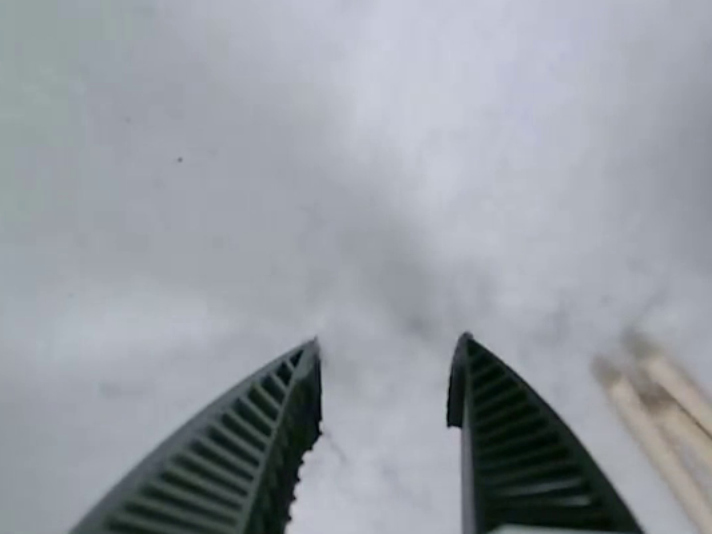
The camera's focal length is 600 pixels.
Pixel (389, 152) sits 13 centimeters from the camera.
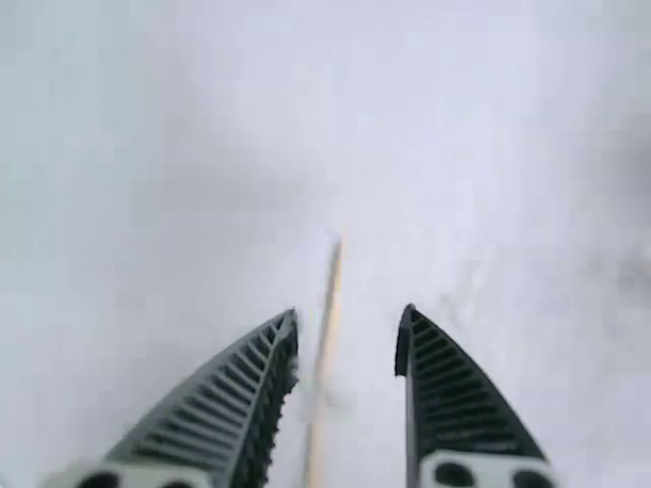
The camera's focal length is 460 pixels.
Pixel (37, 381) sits 27 centimeters from the camera.
